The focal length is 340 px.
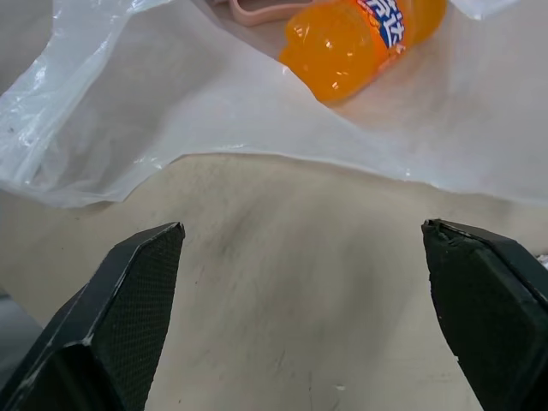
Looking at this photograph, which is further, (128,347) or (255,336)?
(255,336)

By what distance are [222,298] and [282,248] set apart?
0.038 meters

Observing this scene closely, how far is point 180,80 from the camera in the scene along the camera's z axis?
0.708 feet

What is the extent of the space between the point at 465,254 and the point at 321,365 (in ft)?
0.316

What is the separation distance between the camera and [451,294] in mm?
82

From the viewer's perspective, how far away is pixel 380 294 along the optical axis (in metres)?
0.161

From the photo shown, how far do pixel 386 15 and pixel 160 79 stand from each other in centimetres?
14.1

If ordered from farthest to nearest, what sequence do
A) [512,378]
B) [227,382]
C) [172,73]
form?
[172,73], [227,382], [512,378]

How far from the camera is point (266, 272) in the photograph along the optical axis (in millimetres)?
168

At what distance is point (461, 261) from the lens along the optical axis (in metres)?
0.077

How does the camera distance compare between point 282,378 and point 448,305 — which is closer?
point 448,305

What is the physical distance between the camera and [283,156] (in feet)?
0.645

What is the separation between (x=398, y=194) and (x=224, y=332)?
0.114 metres

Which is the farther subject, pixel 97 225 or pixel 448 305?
pixel 97 225

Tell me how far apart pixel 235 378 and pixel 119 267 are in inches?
3.98

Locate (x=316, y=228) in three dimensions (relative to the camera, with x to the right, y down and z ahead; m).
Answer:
(0.025, 0.012, 0.178)

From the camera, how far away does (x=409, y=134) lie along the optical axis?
0.198 meters

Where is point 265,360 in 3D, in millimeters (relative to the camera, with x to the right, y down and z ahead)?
(-1, 69, 150)

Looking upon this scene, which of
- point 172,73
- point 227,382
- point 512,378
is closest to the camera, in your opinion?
point 512,378

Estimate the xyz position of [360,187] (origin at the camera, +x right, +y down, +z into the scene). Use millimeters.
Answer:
(50, -10, 186)

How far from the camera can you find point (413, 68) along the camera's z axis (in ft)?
0.732

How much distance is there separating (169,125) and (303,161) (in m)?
0.084

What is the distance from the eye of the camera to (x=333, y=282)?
0.165 meters
